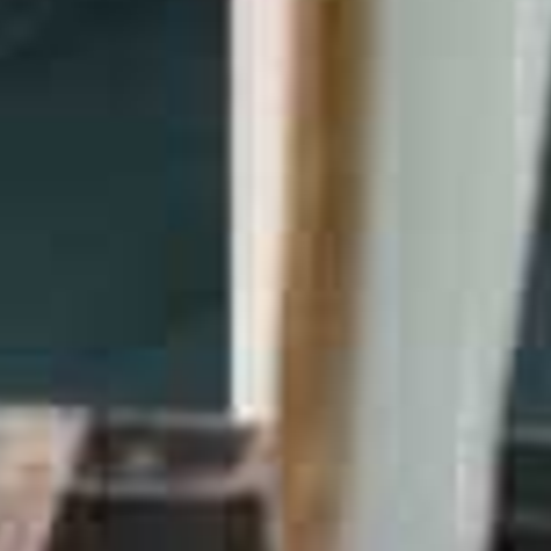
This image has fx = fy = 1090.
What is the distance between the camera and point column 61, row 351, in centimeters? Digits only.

67.6

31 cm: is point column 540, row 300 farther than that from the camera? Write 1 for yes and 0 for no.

1

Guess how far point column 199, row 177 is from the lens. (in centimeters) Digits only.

60.7

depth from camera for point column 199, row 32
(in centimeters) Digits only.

56.4

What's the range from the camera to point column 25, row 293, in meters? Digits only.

0.657

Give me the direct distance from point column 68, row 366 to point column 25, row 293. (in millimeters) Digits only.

55

